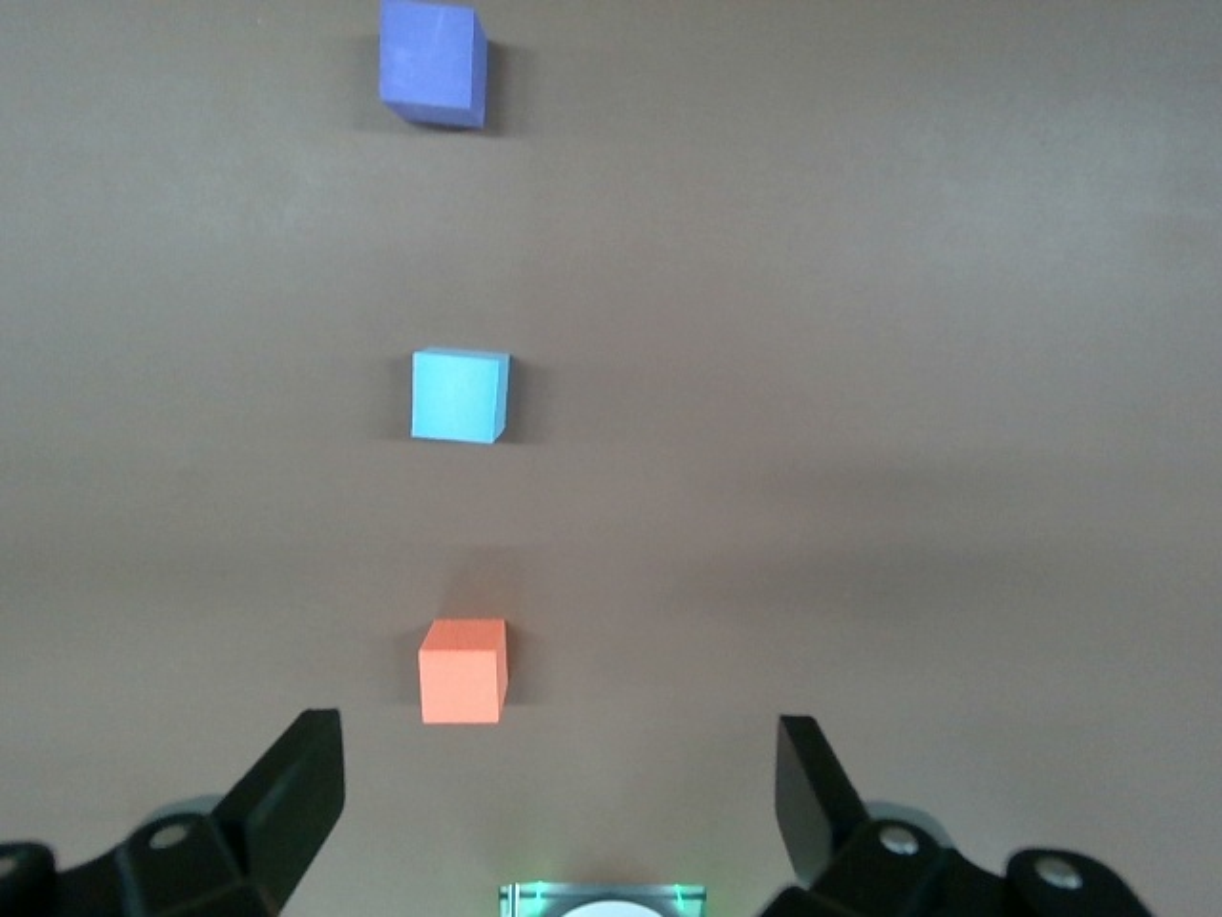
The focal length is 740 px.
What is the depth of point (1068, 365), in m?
0.59
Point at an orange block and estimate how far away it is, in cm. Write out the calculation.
Location: (461, 673)
Edges: (463, 619), (463, 723)
Size in pixels = 723 - 619 = 104 px
Actual size ~ 8.3 cm
Depth = focal length * actual size / size in pixels = 740 * 8.3 / 104 = 59.1 cm
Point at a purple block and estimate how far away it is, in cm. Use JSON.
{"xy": [430, 63], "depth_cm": 47.6}
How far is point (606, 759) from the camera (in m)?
0.66
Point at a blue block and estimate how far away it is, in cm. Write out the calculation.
Location: (461, 396)
Edges: (411, 393), (506, 399)
Size in pixels = sqrt((506 - 411)**2 + (399 - 393)**2) = 95 px
Actual size ~ 6.7 cm
Depth = focal length * actual size / size in pixels = 740 * 6.7 / 95 = 52.2 cm
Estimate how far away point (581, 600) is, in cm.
62.7
